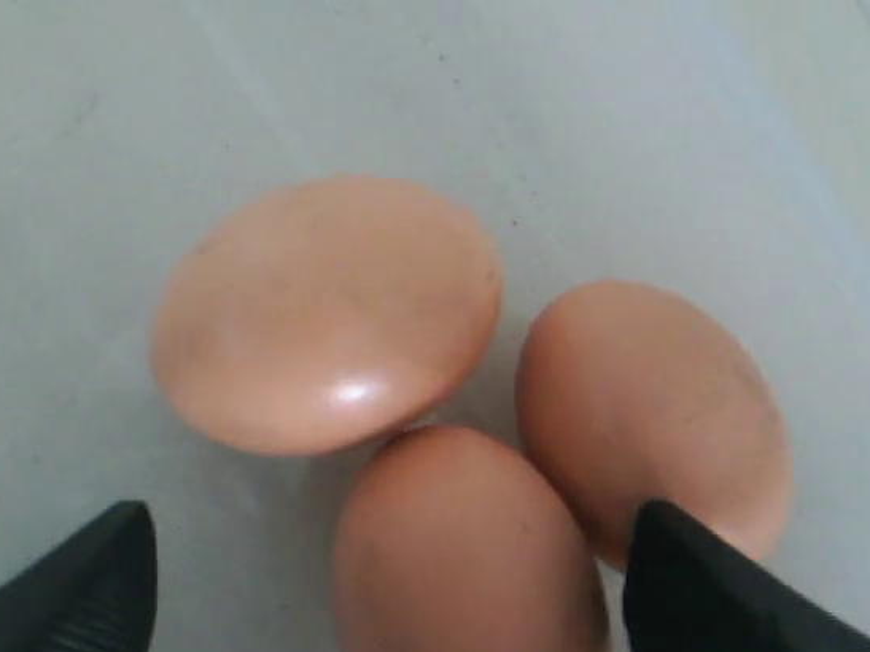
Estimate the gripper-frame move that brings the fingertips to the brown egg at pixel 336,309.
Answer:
Left 1.0cm, then up 3.8cm, then forward 0.6cm
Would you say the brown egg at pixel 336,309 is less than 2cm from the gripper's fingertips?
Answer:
No
